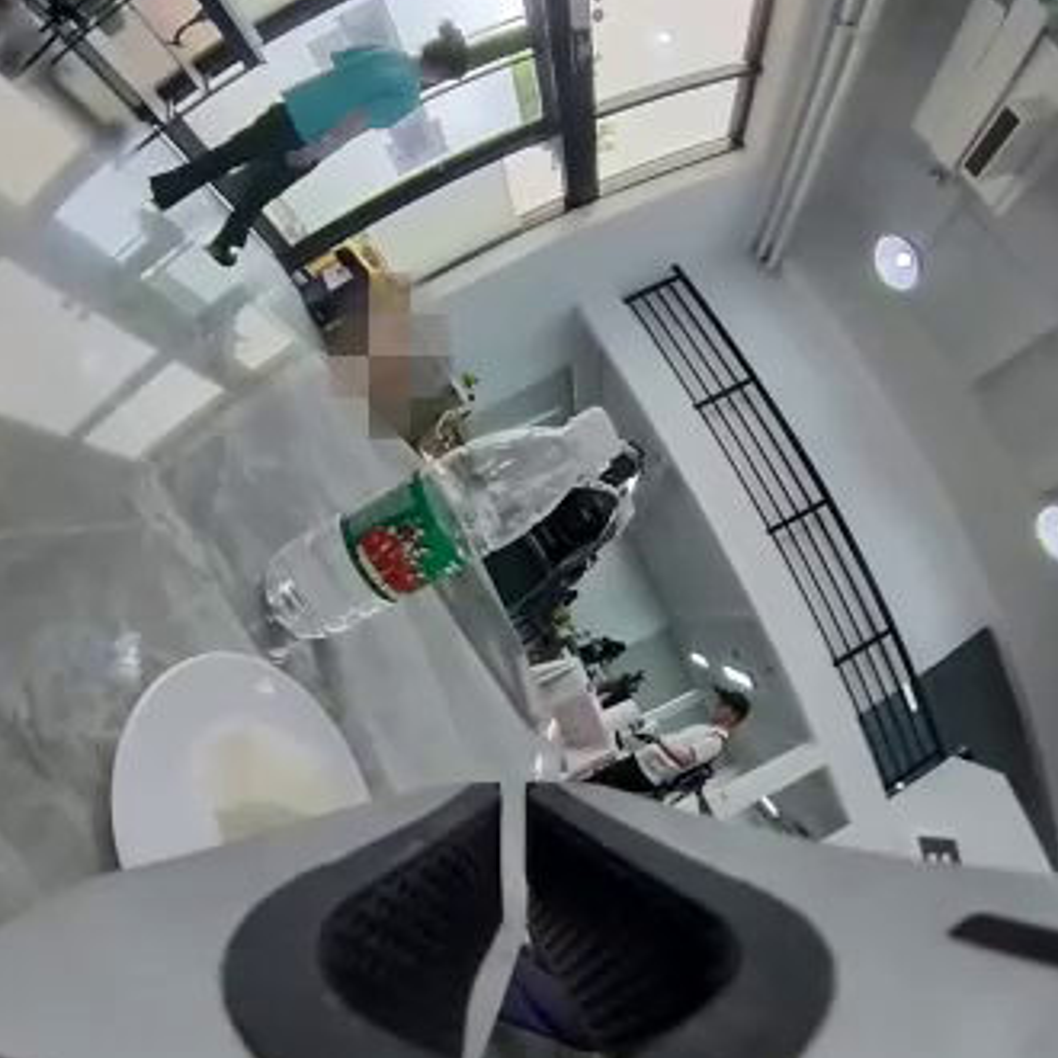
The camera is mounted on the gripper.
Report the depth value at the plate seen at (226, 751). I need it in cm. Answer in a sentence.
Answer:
The distance between the lens and the plate seen at (226, 751) is 21 cm.
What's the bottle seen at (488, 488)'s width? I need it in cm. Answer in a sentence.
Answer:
Side to side, the width of the bottle seen at (488, 488) is about 6 cm.
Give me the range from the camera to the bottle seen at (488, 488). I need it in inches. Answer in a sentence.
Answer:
The camera sees the bottle seen at (488, 488) at a depth of 11 in.
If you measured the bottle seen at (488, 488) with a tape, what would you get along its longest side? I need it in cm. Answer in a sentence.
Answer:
Taking its longest dimension, the bottle seen at (488, 488) measures about 24 cm.
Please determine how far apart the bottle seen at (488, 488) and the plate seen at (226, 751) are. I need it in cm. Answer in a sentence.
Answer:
Measured point to point, the bottle seen at (488, 488) and the plate seen at (226, 751) are 20 cm apart.
